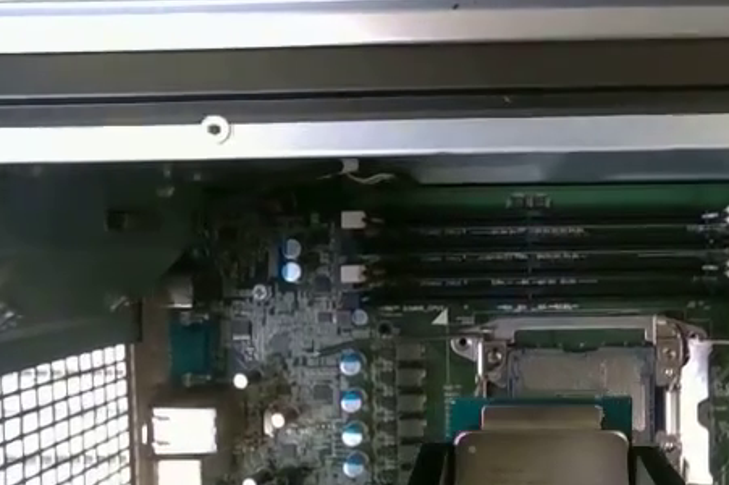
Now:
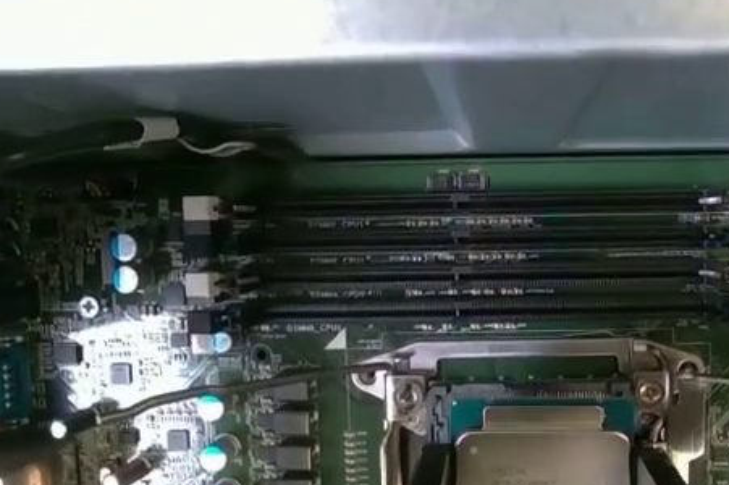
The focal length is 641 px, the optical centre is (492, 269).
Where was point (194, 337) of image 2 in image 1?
[336, 314]
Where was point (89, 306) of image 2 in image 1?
[260, 292]
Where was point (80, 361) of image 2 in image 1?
[250, 333]
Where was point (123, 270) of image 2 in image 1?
[289, 265]
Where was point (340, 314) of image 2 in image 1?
[443, 297]
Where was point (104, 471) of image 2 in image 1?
[269, 413]
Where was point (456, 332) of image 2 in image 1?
[528, 311]
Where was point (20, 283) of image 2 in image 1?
[213, 276]
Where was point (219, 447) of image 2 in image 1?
[355, 394]
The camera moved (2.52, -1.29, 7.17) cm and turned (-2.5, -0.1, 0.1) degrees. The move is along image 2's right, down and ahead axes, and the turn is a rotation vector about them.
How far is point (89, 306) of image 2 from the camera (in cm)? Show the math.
Match in image 1: (260, 292)
Lens distortion: small
Without the rotation = (260, 292) rotated by (2.5, 0.1, -0.1) degrees = (261, 264)
Shift in x = 261 - 89 = 172 px
Pixels from centre = 261 - 492 = -231 px
Depth = (focal length * move right - pixels from centre * move ahead) / shift = (641 * 2.52 - (-231) * 7.17) / 172 = (1615.32 - (-1656.27)) / 172 = 3271.59 / 172 = 19.0 cm
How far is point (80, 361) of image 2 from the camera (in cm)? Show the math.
Match in image 1: (250, 333)
Lens distortion: small
Without the rotation = (250, 333) rotated by (2.5, 0.1, -0.1) degrees = (252, 305)
Shift in x = 252 - 80 = 172 px
Pixels from centre = 252 - 492 = -240 px
Depth = (focal length * move right - pixels from centre * move ahead) / shift = (641 * 2.52 - (-240) * 7.17) / 172 = (1615.32 - (-1720.8)) / 172 = 3336.12 / 172 = 19.4 cm
